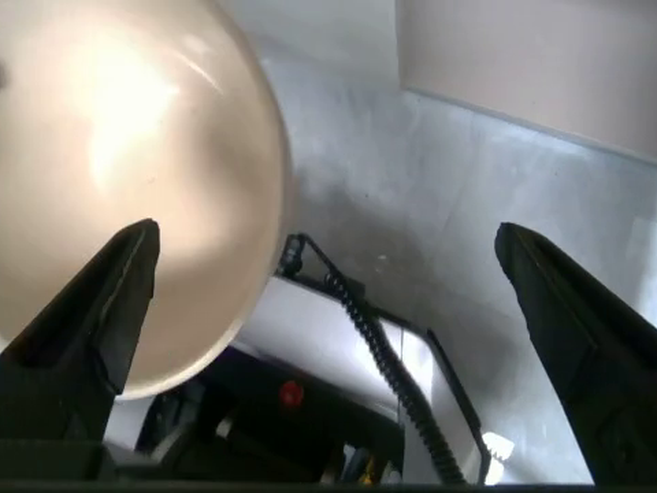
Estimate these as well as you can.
Looking through the camera, the surface at (400, 171) is about 0.70 m away.
The depth of the surface at (371, 192) is 0.72 m.
The estimated depth of the surface at (641, 295) from the camera is 0.63 m.
The distance separating the surface at (379, 281) and the surface at (408, 256) is roughly 0.06 m.
In camera coordinates, the surface at (318, 151) has a depth of 0.74 m.
The image puts the surface at (379, 281) at a depth of 0.73 m.
The distance from the camera to the surface at (457, 264) is 0.70 m.
